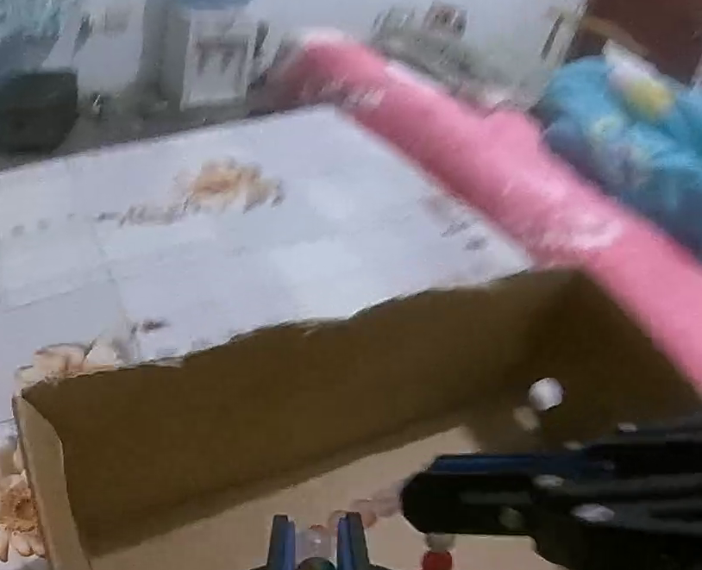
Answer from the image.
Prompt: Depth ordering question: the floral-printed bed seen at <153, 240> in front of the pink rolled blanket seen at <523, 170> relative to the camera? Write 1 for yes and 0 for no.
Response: 1

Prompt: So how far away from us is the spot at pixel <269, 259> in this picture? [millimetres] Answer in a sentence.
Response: It's about 418 millimetres away.

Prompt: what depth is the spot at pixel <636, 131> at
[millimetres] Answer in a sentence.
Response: It's about 679 millimetres away.

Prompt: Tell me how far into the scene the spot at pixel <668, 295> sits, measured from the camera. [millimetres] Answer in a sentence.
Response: The camera is 487 millimetres from the spot at pixel <668, 295>.

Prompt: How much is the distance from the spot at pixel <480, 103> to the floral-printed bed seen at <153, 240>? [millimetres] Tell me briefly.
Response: Estimated: 523 millimetres.

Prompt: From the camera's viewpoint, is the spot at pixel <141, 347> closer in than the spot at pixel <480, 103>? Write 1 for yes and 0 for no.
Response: 1

